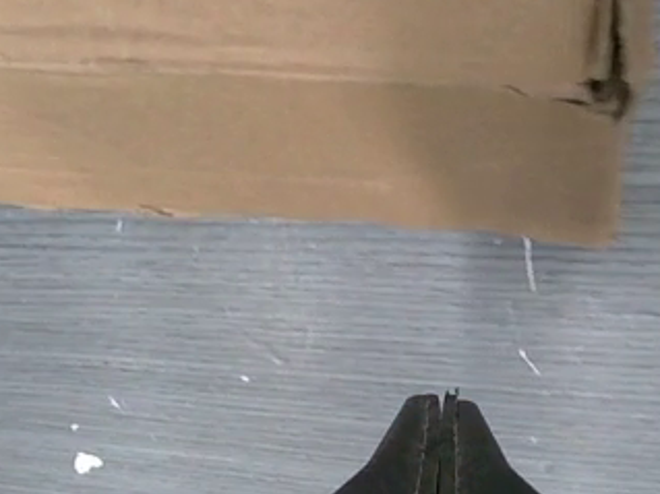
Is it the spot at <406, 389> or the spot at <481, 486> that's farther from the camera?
The spot at <406, 389> is further away.

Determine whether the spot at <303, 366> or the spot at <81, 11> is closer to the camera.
Pretty sure it's the spot at <81, 11>.

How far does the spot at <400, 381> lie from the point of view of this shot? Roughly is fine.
About 21 cm from the camera.

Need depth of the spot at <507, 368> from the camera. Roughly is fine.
Somewhere near 19 cm.

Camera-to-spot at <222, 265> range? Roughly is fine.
Maybe 21 cm.

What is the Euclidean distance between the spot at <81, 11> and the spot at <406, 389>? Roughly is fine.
Approximately 12 cm.

